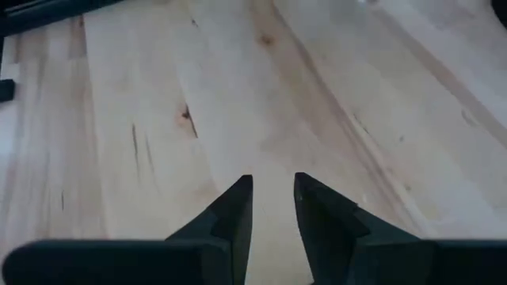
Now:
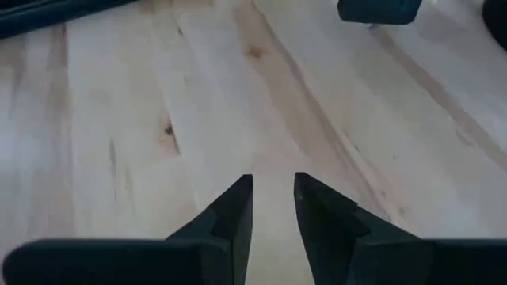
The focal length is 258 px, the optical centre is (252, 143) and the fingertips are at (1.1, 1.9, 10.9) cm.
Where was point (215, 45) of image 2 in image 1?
[229, 34]
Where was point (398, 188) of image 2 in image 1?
[405, 166]
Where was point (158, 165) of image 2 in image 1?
[178, 148]
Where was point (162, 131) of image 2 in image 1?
[180, 114]
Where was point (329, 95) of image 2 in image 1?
[339, 79]
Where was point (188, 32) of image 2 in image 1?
[202, 22]
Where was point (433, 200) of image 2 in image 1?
[438, 177]
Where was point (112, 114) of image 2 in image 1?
[132, 100]
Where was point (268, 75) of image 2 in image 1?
[279, 62]
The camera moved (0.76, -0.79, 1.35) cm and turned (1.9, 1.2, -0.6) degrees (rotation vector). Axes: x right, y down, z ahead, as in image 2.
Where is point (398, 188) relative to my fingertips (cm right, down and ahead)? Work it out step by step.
In image 1: (405, 166)
Lens distortion: small, but the shift is too small to rely on once the turn is undone
Depth ≈ 18.9 cm
Right of the camera ≈ 10.9 cm
Down from the camera ≈ 3.4 cm
Offset = (right, down, depth) - fingertips = (10.9, 3.4, 18.9) - (1.1, 1.9, 10.9) = (9.8, 1.5, 8.0) cm
Is that point where the fingertips would close? no
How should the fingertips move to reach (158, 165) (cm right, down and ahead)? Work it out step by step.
In image 1: (178, 148)
Lens distortion: small
With the camera's turn undone = (178, 148) rotated by (-1.9, -1.2, 0.6) degrees = (172, 156)
Disparity in x = 172 - 158 = 14 px
Pixels from centre = 172 - 252 = -80 px
Depth = (focal length × move right - pixels from centre × move ahead) / disparity = (258 × 0.76 - (-80) × 1.35) / 14 = (196.08 - (-108)) / 14 = 304.08 / 14 = 21.7 cm
Right of the camera = (x - centre x) × depth / focal length = (158 - 252) × 21.7 / 258 = -7.9 cm
Down from the camera = (y - centre y) × depth / focal length = (165 - 143) × 21.7 / 258 = 1.9 cm
Offset = (right, down, depth) - fingertips = (-7.9, 1.9, 21.7) - (1.1, 1.9, 10.9) = (-9.0, 0.0, 10.8) cm
Is that point where the fingertips would close? no
